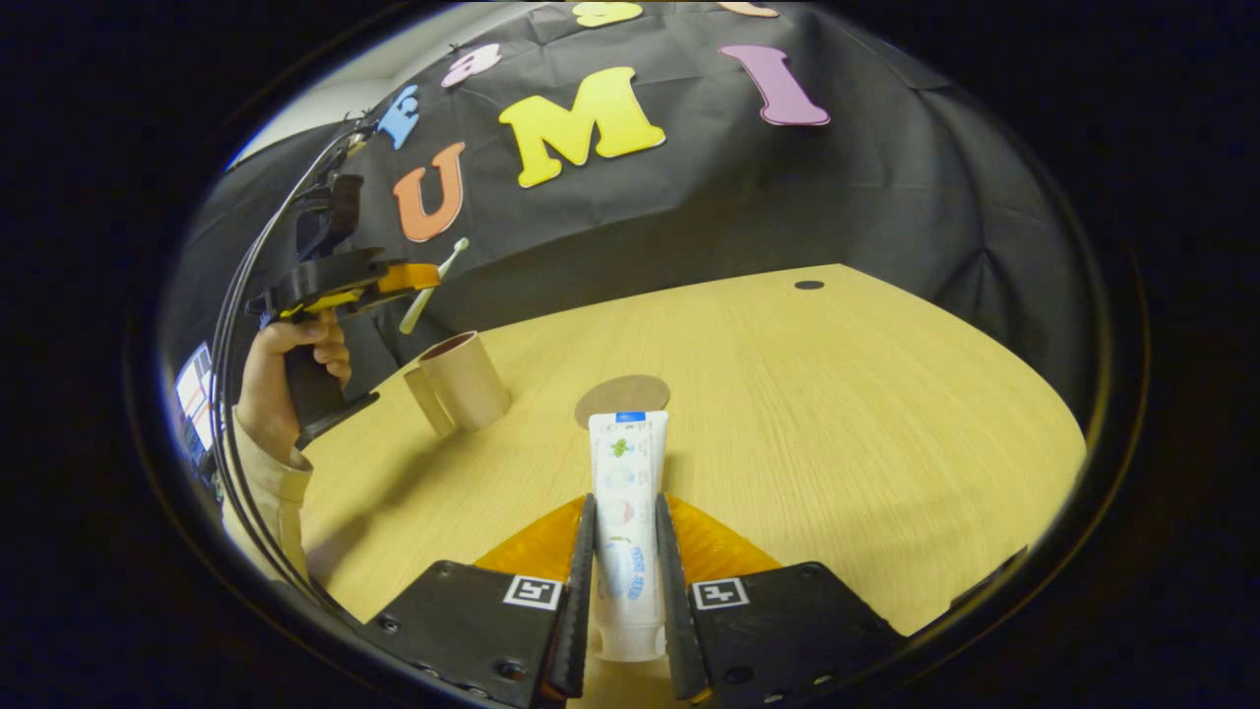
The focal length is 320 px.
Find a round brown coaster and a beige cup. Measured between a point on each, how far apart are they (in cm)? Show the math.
Round brown coaster: at (636, 392), depth ≈ 30.4 cm
Beige cup: at (453, 382), depth ≈ 28.6 cm
Offset in the image plane ≈ 18.8 cm
Depth offset = 30.4 − 28.6 = 1.8 cm
Distance = √(offset in the image plane² + depth offset²) = √(18.8² + 1.8²) = 18.9 cm
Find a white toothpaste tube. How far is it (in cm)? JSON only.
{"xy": [627, 434], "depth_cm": 14.5}
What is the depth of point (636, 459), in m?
0.14
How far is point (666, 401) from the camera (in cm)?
27.8
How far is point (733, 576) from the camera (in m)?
0.07
